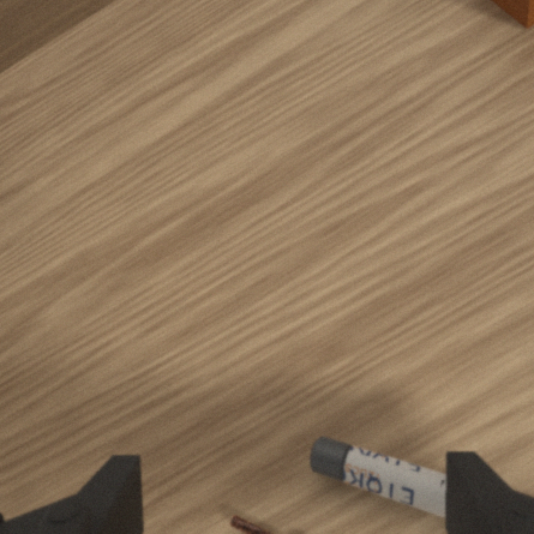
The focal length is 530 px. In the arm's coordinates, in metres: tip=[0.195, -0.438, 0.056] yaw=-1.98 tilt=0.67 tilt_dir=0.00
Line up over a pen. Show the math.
Pen: pixel (379, 474)
Spot straight below the gripper: (333, 501)
Error right in the image ~ 0.013 m
Error up in the image ~ 0.005 m
Image right, in the arm's axes = (cos(yaw), sin(yaw)) = (cos(-1.98), sin(-1.98)) = (-0.398, -0.917)
Image up, in the arm's axes = (-sin(yaw), cos(yaw)) = (0.917, -0.398)
Move = error right * image right + error up * image up = 0.013 * (-0.398, -0.917) + 0.005 * (0.917, -0.398) = (-0.001, -0.014) m
New position = tip + move = (0.195, -0.438) + (-0.001, -0.014) = (0.194, -0.452) m
Distance to move = sqrt((-0.001)**2 + (-0.014)**2) = 0.014 m
Lined up already (within 0.02 m)? 0.014 < 0.02, so yes
